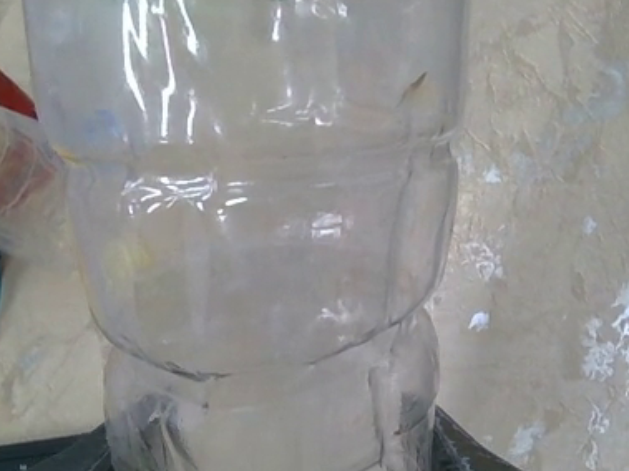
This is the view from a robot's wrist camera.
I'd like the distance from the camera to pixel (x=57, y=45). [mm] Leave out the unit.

76

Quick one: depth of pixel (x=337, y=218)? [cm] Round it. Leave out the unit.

8

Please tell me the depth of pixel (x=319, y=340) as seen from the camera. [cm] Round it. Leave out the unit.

8

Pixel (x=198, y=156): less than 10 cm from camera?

Yes.

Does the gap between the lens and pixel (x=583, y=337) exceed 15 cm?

Yes.

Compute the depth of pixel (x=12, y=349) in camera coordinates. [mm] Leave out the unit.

375

